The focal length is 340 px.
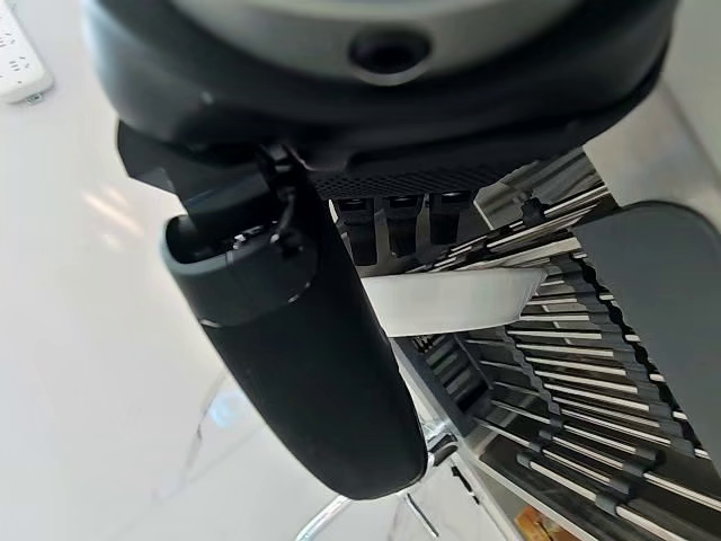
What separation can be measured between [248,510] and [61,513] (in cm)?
23.4

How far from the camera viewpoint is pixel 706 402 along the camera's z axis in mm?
96

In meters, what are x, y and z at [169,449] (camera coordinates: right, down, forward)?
(-0.259, 0.226, 0.460)

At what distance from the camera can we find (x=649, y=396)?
20.2cm

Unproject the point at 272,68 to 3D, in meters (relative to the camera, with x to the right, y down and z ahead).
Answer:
(-0.011, -0.026, 0.042)

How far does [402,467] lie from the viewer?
0.265ft

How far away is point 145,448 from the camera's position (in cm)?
45.4

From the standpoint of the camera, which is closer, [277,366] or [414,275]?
[277,366]

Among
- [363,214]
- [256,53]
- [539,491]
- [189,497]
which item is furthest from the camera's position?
[189,497]

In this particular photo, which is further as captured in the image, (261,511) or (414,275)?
(261,511)

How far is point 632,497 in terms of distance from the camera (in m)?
0.226

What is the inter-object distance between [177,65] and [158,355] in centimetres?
51.2

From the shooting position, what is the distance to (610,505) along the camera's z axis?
0.765ft

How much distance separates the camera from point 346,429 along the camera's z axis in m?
0.071

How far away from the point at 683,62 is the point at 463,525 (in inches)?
25.79

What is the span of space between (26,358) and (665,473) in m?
0.665

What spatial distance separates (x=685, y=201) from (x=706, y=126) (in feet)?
0.056

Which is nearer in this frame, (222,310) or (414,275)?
(222,310)

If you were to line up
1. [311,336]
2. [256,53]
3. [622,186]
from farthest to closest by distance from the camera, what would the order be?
[622,186]
[311,336]
[256,53]

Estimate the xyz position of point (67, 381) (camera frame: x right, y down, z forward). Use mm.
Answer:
(-383, 129, 441)

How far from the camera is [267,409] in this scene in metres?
0.068

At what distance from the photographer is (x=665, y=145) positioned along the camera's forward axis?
7.1cm

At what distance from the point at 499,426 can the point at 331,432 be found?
369 mm
